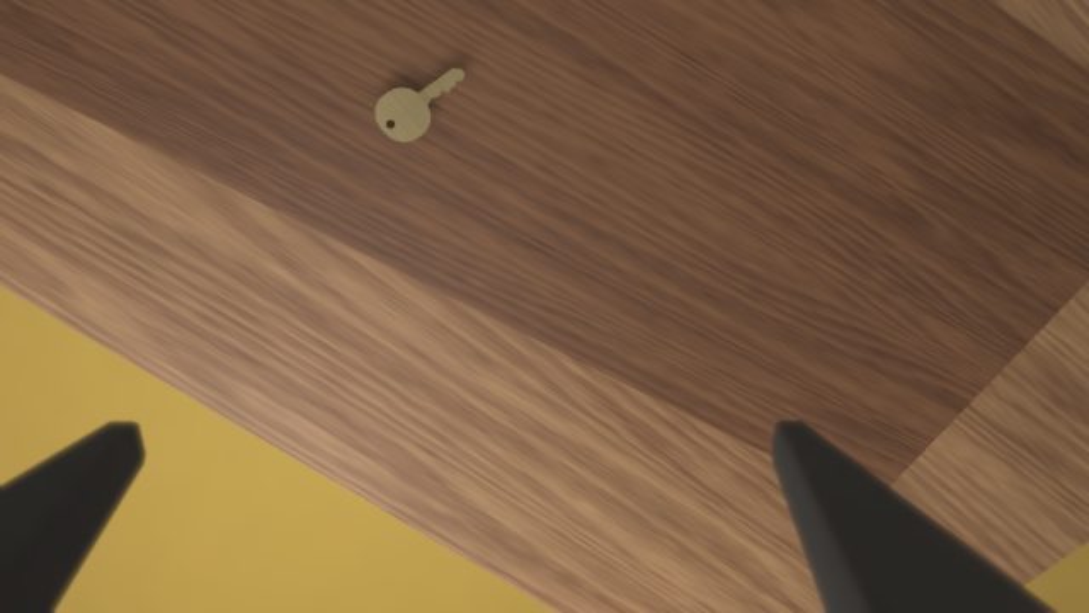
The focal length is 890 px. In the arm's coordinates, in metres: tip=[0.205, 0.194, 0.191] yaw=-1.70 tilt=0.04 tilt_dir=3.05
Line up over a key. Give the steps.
Key: pixel (412, 106)
Where the gripper would land: (516, 7)
Error right in the picture ~ -0.044 m
Error up in the picture ~ -0.040 m
Picture right, in the arm's axes = (cos(yaw), sin(yaw)) = (cos(-1.70), sin(-1.70)) = (-0.129, -0.992)
Picture up, in the arm's axes = (-sin(yaw), cos(yaw)) = (0.992, -0.129)
Move = error right * picture right + error up * picture up = -0.044 * (-0.129, -0.992) + (-0.040) * (0.992, -0.129) = (-0.034, 0.049) m
Goal = tip + move = (0.205, 0.194) + (-0.034, 0.049) = (0.171, 0.243) m
Length of the move = sqrt((-0.034)**2 + 0.049**2) = 0.060 m
Lined up before the move (within 0.02 m)? 0.060 >= 0.02, so no
